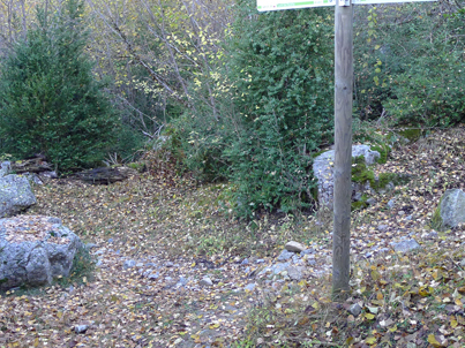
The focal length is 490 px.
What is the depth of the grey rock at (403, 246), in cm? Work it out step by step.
Edge pixels: (393, 249), (417, 241)
True size ≈ 25.5 cm
Apparent size = √((417 - 393)² + (249 - 241)²) = 25 px
Distance = focal length · true size / apparent size = 490 · 25.5 / 25 = 499.8 cm
